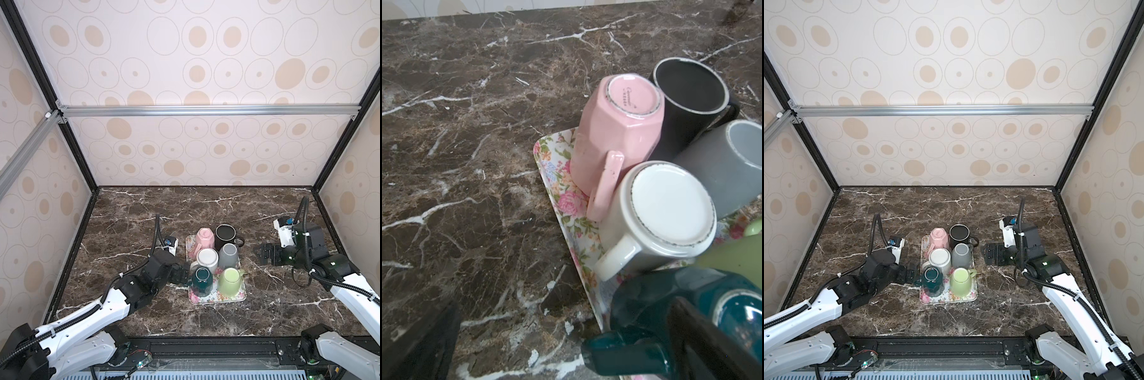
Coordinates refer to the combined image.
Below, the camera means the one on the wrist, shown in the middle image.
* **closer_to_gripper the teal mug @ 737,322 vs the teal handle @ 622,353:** the teal handle
